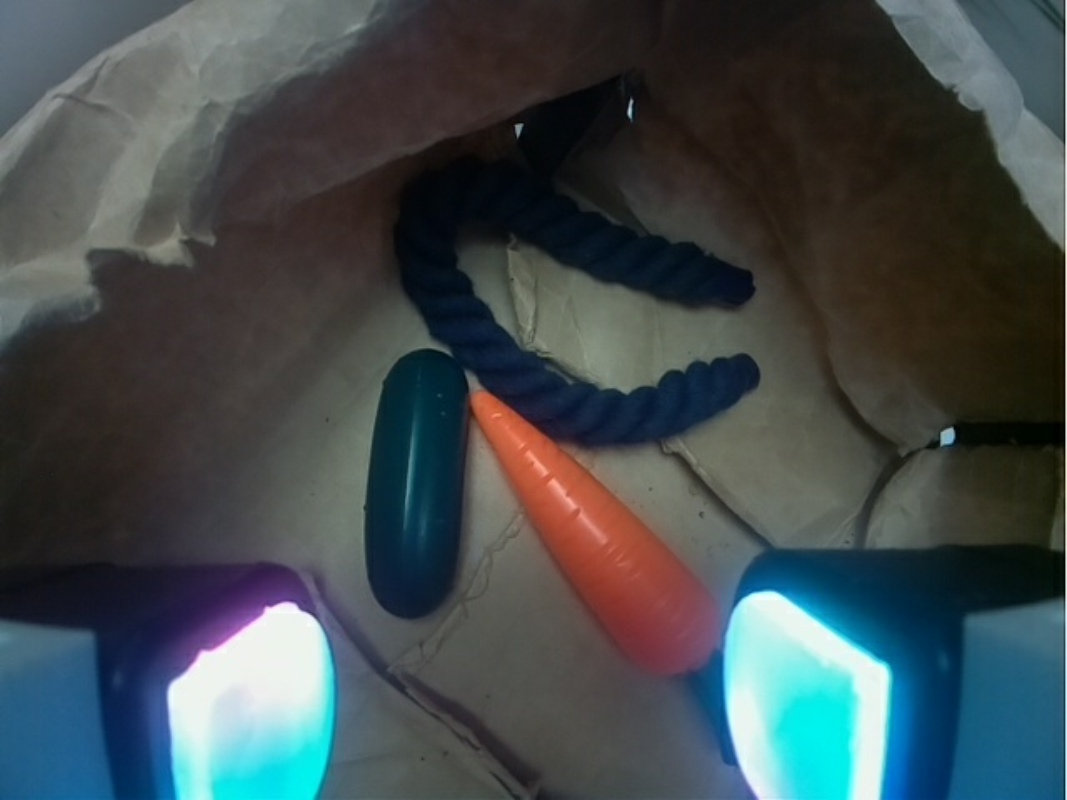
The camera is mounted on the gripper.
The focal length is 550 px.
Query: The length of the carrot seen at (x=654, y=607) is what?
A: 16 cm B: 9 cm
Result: B
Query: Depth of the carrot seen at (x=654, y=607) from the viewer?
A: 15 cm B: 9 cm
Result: A
